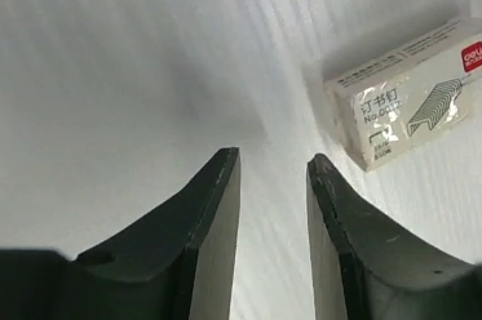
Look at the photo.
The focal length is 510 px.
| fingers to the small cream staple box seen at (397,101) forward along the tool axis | 21 millimeters |
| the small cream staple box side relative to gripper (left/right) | Right |
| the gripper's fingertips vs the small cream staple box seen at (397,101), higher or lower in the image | Lower |
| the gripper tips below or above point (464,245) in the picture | Above |
